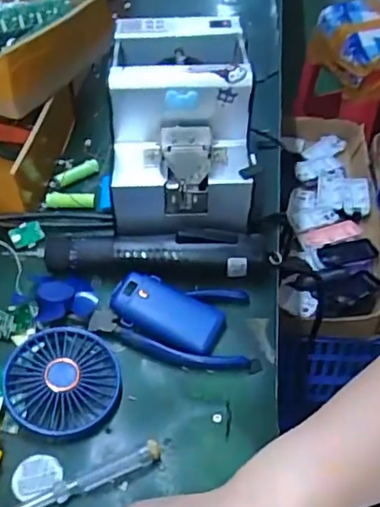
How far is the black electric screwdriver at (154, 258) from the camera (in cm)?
49.1
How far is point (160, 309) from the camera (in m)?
0.45
